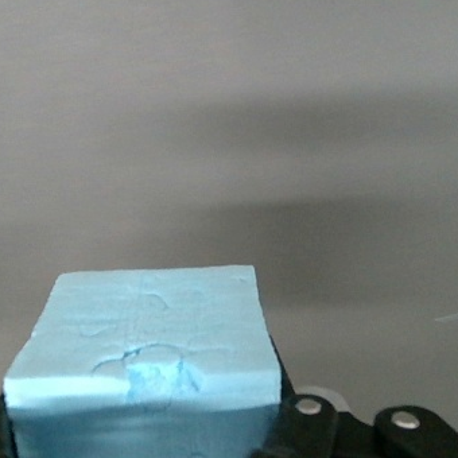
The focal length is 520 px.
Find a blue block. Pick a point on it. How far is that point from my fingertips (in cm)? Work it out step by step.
Where the fingertips would meet: at (158, 382), depth ≈ 16.4 cm
Blue block: at (143, 380), depth ≈ 11.4 cm
Forward = object depth - fingertip depth = 11.4 - 16.4 = -5.0 cm
Right of the fingertips ≈ 0.0 cm
Down from the fingertips ≈ -1.9 cm
Straight-line distance = √(forward² + right² + down²) = √((-5.0)² + 0.0² + (-1.9)²) = 5.3 cm
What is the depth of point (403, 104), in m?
0.306
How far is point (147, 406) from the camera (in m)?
0.114
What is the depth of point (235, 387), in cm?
11.4
